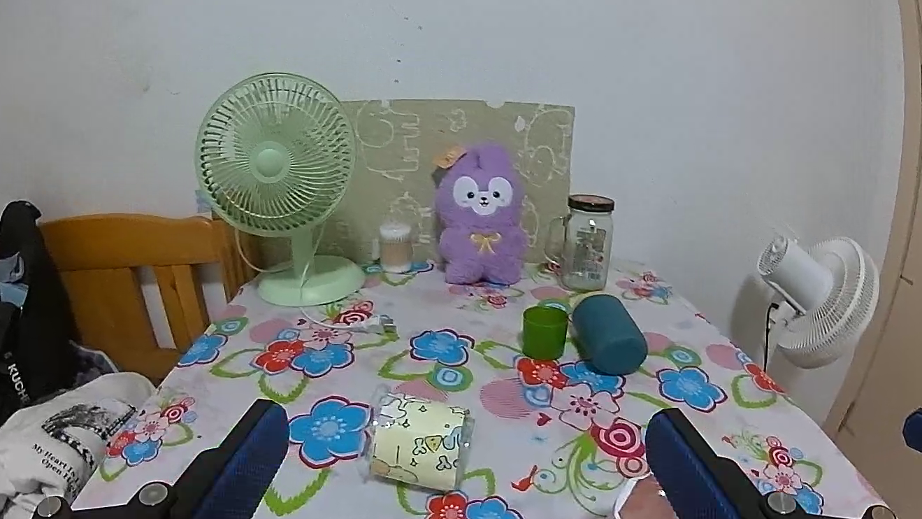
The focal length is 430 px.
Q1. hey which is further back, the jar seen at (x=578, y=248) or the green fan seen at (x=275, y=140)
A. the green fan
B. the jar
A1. B. the jar

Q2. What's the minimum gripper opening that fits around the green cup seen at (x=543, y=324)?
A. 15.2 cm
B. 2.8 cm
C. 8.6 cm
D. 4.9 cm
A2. D. 4.9 cm

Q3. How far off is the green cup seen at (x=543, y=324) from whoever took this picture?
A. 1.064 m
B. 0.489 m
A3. B. 0.489 m

